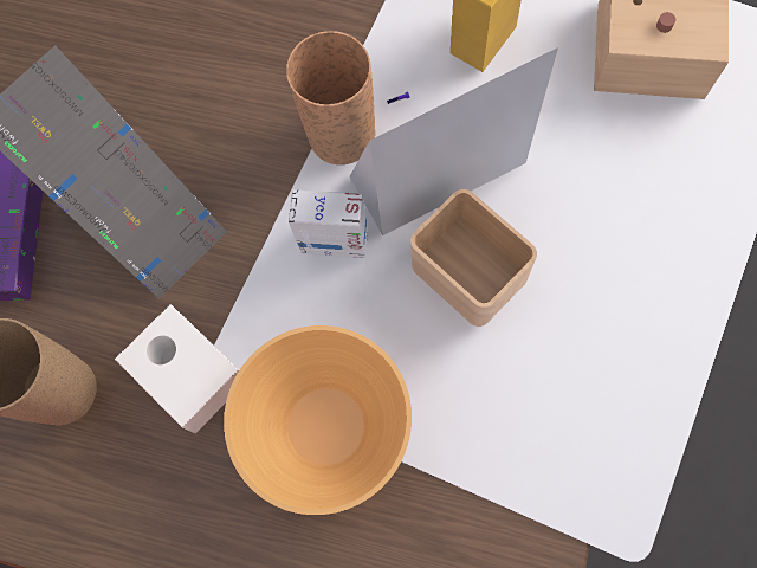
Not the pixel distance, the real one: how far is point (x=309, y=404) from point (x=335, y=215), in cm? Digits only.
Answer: 12.5
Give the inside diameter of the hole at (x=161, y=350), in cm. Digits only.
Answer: 1.9
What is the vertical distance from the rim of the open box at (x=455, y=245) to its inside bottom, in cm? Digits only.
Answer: 4.7
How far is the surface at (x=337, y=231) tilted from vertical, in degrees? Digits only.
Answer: 1
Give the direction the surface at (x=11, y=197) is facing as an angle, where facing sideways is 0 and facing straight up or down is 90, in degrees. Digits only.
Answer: 90
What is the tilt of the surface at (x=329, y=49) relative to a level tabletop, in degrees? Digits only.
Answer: 89
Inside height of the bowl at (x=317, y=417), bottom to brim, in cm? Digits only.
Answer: 4.6
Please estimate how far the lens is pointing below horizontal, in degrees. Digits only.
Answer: 73
